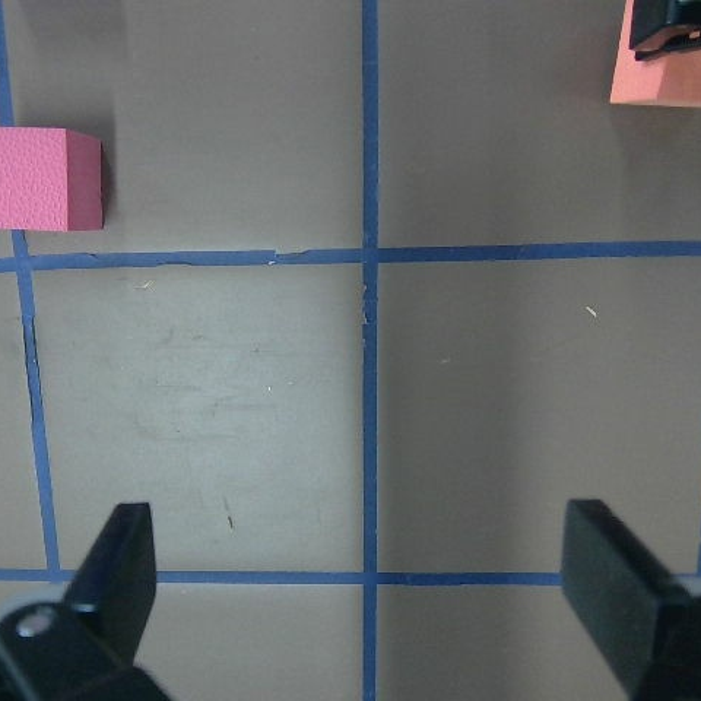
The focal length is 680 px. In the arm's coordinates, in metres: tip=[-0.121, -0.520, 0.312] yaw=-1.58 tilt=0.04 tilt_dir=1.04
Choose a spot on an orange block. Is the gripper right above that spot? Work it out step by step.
Orange block: at (690, 67)
Going straight down, the gripper lands at: (352, 320)
Gap right in the picture ≈ 0.182 m
Gap up in the picture ≈ 0.145 m
Picture right, in the arm's axes = (cos(yaw), sin(yaw)) = (cos(-1.58), sin(-1.58)) = (-0.009, -1.000)
Picture up, in the arm's axes = (-sin(yaw), cos(yaw)) = (1.000, -0.009)
Move = gap right × picture right + gap up × picture up = 0.182 × (-0.009, -1.000) + 0.145 × (1.000, -0.009) = (0.143, -0.183) m
Target = tip + move = (-0.121, -0.520) + (0.143, -0.183) = (0.022, -0.703) m
Distance to move = √(0.143² + (-0.183)²) = 0.232 m
Lined up (within 0.02 m)? 0.232 ≥ 0.02, so no
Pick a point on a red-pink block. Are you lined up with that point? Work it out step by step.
Red-pink block: at (34, 180)
Going straight down, the gripper lands at: (352, 320)
Gap right in the picture ≈ -0.186 m
Gap up in the picture ≈ 0.094 m
Picture right, in the arm's axes = (cos(yaw), sin(yaw)) = (cos(-1.58), sin(-1.58)) = (-0.009, -1.000)
Picture up, in the arm's axes = (-sin(yaw), cos(yaw)) = (1.000, -0.009)
Move = gap right × picture right + gap up × picture up = -0.186 × (-0.009, -1.000) + 0.094 × (1.000, -0.009) = (0.096, 0.185) m
Target = tip + move = (-0.121, -0.520) + (0.096, 0.185) = (-0.025, -0.335) m
Distance to move = √(0.096² + 0.185²) = 0.208 m
Lined up (within 0.02 m)? 0.208 ≥ 0.02, so no
